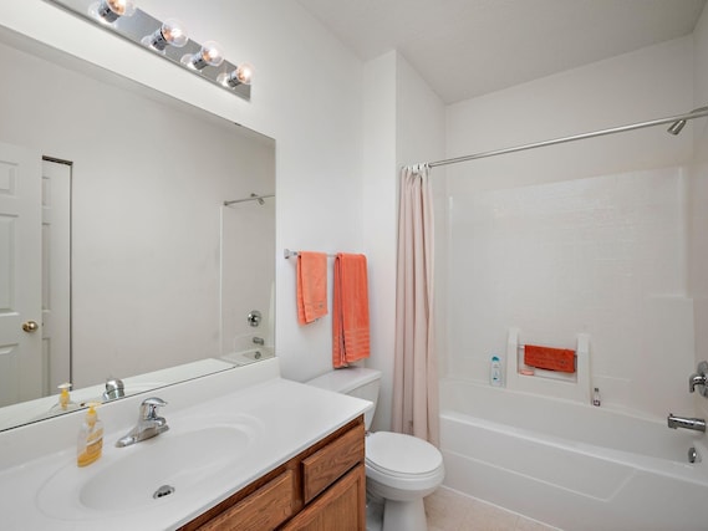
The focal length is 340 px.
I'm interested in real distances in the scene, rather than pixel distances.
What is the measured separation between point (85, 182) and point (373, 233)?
1529mm

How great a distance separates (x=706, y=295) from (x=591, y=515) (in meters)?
1.26

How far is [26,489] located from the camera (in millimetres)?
779

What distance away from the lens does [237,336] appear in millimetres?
1473

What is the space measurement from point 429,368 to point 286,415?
1104 mm

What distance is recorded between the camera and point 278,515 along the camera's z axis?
91 cm

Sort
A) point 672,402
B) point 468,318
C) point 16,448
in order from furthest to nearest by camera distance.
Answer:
1. point 468,318
2. point 672,402
3. point 16,448

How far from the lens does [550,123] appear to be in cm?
246

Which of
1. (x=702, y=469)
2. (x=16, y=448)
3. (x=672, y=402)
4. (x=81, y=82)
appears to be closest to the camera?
(x=16, y=448)

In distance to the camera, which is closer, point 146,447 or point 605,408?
point 146,447

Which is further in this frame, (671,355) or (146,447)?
(671,355)

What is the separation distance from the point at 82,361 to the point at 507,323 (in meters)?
2.48

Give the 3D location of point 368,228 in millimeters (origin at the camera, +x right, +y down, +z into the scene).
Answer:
(98, -247, 2258)

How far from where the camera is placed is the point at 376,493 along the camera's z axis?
1555mm

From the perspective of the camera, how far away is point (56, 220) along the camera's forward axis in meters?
0.98

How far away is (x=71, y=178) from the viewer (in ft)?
3.31

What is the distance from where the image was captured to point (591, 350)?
2248 mm

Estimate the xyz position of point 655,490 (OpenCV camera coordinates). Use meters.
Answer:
(1.34, 1.00, 1.52)

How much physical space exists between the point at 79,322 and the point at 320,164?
133 centimetres

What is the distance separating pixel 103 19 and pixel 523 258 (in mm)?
2580

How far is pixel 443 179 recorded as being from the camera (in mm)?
2774

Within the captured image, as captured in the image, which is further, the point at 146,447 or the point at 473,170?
the point at 473,170

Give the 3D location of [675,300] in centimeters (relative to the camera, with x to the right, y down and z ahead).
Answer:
(191, 21, 203)
